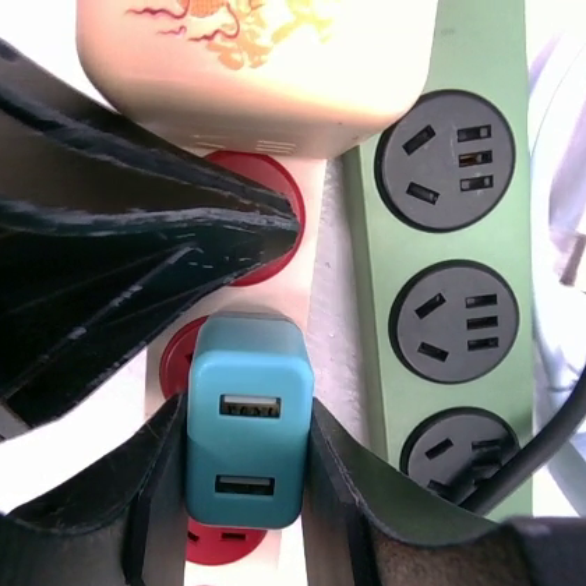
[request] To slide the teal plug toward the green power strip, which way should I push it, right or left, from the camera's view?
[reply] right
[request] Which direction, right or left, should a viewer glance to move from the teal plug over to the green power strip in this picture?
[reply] right
